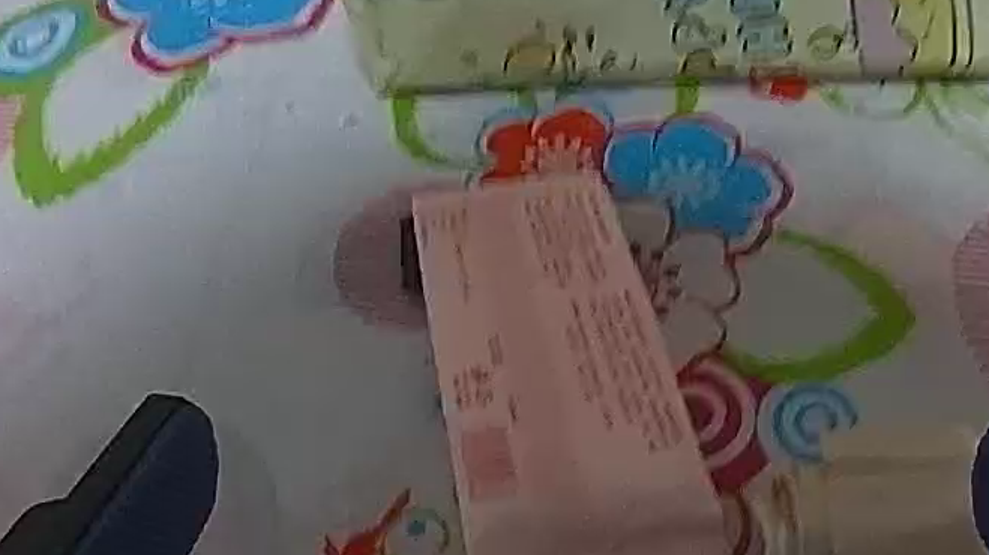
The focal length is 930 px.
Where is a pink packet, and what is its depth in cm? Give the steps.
Position in the image: (566, 399)
Opposite edges: (444, 423), (677, 371)
Size in the image = sqrt((677 - 444)^2 + (423 - 371)^2) = 239 px
Actual size ≈ 3.9 cm
Depth = focal length * actual size / size in the image = 930 * 3.9 / 239 = 15.2 cm
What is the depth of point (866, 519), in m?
0.122
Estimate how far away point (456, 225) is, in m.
0.178
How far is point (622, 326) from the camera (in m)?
0.158
